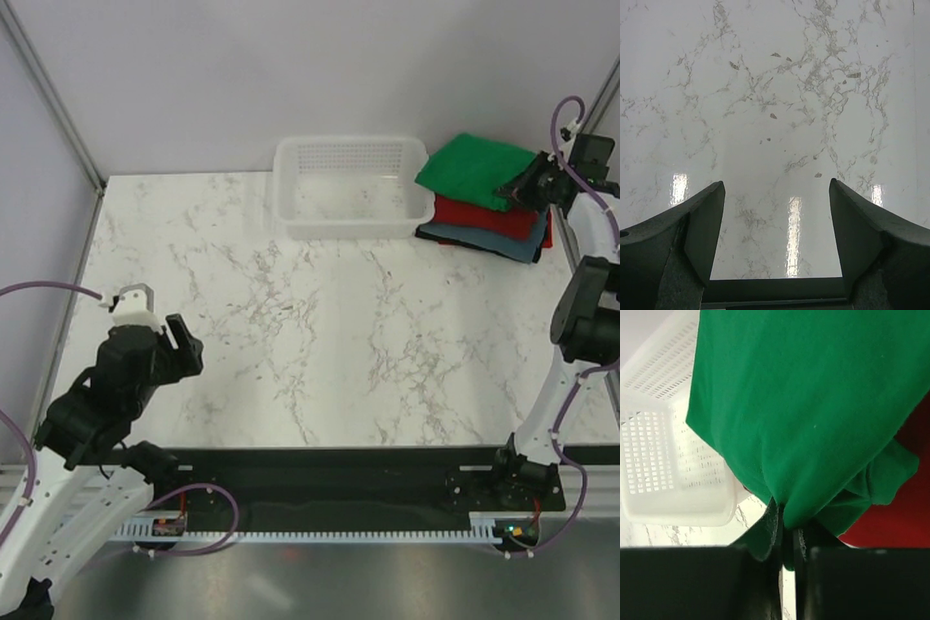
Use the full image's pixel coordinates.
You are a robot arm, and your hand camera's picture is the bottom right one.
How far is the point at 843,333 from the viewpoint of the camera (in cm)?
9.9

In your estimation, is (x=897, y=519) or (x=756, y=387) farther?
(x=897, y=519)

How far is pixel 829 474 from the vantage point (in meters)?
0.102

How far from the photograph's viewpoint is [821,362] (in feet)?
0.349

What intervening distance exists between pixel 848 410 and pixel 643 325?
346 millimetres

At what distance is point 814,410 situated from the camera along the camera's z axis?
0.110 meters

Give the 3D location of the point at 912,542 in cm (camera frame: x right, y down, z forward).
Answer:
(8.9, 5.0, 15.7)

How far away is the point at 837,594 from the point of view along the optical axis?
0.030 meters

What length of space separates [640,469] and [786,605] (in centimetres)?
37.7

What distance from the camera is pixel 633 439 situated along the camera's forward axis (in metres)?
0.518

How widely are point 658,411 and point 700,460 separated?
14.8 centimetres

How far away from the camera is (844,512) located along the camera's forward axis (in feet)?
0.444

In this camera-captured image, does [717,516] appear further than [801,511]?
Yes

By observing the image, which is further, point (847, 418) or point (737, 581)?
point (847, 418)

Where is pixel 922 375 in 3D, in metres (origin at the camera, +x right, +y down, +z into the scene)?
(0.053, -0.032, 0.086)

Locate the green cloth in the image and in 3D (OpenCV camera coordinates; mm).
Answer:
(813, 407), at (17, -25, 110)

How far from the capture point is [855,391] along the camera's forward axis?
3.83 inches

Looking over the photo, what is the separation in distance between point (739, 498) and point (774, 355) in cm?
18.0
